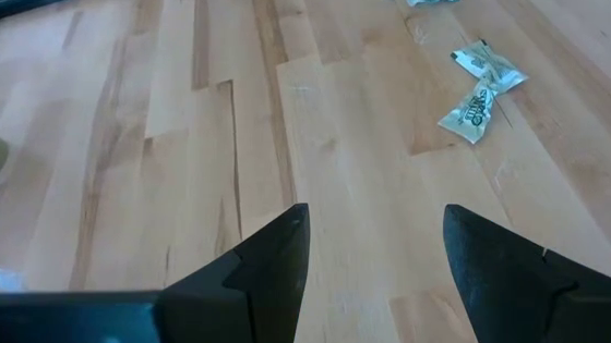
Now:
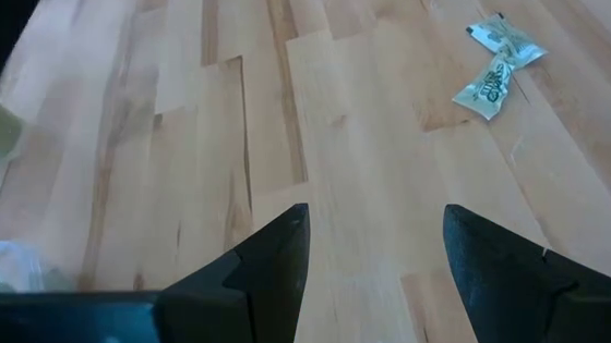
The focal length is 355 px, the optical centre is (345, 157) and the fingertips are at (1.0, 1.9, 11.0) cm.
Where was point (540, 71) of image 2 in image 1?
[522, 96]
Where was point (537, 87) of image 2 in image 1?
[519, 111]
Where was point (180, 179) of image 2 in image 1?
[170, 202]
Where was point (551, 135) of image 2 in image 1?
[533, 158]
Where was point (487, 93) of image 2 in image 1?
[471, 118]
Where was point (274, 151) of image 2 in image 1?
[264, 174]
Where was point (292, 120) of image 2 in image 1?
[283, 143]
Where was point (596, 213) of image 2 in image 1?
[577, 234]
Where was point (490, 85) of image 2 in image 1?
[474, 110]
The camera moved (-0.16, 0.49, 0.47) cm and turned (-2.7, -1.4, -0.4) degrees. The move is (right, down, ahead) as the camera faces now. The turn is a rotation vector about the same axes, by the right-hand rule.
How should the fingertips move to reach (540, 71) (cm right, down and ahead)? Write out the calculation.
Match in image 1: (522, 96)
Lens distortion: small
With the camera's turn undone = (522, 96) rotated by (2.7, 1.4, 0.4) degrees = (535, 79)
Disparity in y = 79 - 71 = 8 px, too small to triangulate
Estimated depth ≈ 25.9 cm
Right of the camera ≈ 14.4 cm
Down from the camera ≈ -6.4 cm
From the fingertips = (right, down, depth) - fingertips = (14.4, -6.4, 25.9) - (1.0, 1.9, 11.0) = (13.4, -8.3, 14.9) cm
If I closed now, would that point be between the fingertips? no
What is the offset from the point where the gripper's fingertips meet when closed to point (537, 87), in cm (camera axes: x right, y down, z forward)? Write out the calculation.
Match in image 1: (519, 111)
Lens distortion: small
With the camera's turn undone = (519, 111) rotated by (2.7, 1.4, 0.4) degrees = (532, 94)
Disparity in y = 94 - 87 = 7 px, too small to triangulate
Estimated depth ≈ 25.3 cm
Right of the camera ≈ 13.8 cm
Down from the camera ≈ -5.1 cm
From the fingertips = (right, down, depth) - fingertips = (13.8, -5.1, 25.3) - (1.0, 1.9, 11.0) = (12.8, -7.0, 14.3) cm
If I closed now, would that point be between the fingertips? no
